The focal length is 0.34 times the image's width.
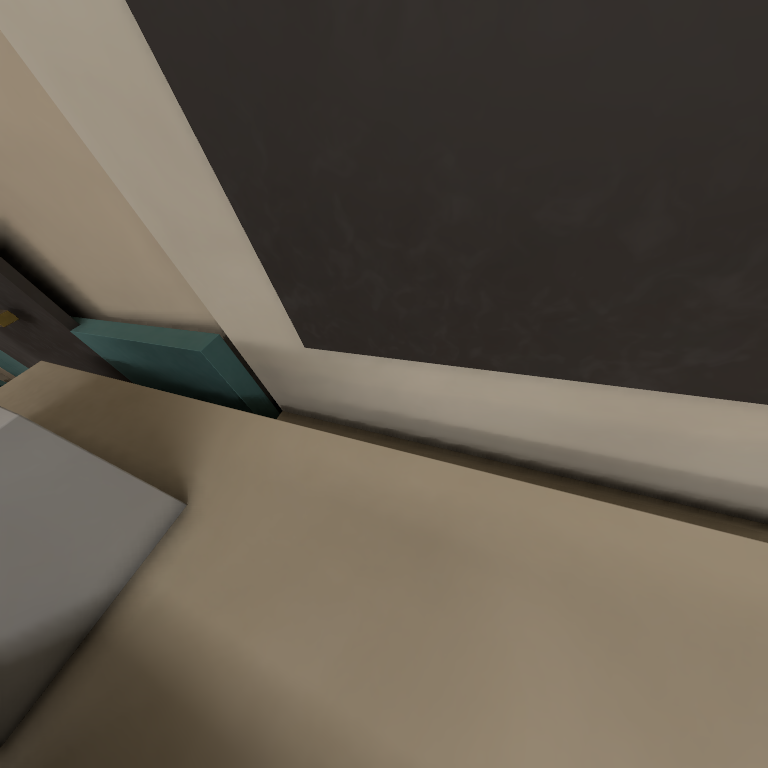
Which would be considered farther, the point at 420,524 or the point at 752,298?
the point at 420,524

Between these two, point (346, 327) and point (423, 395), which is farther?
point (423, 395)

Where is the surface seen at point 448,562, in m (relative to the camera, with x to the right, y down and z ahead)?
(0.071, 0.197, 0.321)

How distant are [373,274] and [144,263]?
0.600 metres

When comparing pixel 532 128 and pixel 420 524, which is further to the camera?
pixel 420 524

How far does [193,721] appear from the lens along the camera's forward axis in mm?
276

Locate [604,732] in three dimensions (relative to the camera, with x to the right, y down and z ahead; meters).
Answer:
(0.171, 0.271, 0.226)

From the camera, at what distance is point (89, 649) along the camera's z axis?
1.091 feet

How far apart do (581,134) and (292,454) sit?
0.469 meters

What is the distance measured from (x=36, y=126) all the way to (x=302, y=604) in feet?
2.633

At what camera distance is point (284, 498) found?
411mm

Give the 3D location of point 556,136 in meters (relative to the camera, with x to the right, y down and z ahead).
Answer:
(0.112, -0.161, 0.190)

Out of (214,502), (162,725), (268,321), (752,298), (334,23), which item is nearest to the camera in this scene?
(334,23)

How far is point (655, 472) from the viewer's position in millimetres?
412

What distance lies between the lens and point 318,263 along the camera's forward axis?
33.5cm

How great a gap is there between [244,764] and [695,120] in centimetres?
56.9

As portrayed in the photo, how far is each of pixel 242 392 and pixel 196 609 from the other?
1.598ft

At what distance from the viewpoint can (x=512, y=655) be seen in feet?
0.866

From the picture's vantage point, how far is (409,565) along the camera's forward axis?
1.072ft

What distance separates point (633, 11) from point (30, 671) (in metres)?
0.708

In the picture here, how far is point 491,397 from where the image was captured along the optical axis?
42.0 cm

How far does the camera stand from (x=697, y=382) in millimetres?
277

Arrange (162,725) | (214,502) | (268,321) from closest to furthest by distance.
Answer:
(162,725) → (214,502) → (268,321)
